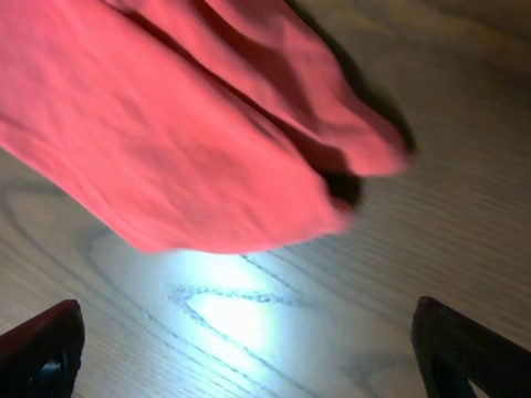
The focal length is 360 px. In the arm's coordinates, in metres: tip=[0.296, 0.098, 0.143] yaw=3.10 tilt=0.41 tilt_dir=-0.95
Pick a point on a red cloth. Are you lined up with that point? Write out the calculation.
Red cloth: at (175, 104)
Going straight down, the gripper lands at: (304, 225)
Gap right in the image ≈ -0.090 m
Gap up in the image ≈ 0.082 m
Image right, in the arm's axes = (cos(yaw), sin(yaw)) = (cos(3.10), sin(3.10)) = (-0.999, 0.042)
Image up, in the arm's axes = (-sin(yaw), cos(yaw)) = (-0.042, -0.999)
Move = gap right · image right + gap up · image up = -0.090 · (-0.999, 0.042) + 0.082 · (-0.042, -0.999) = (0.086, -0.086) m
Target = tip + move = (0.296, 0.098) + (0.086, -0.086) = (0.382, 0.012) m
Length of the move = √(0.086² + (-0.086)²) = 0.122 m
Lined up (within 0.02 m)? 0.122 ≥ 0.02, so no
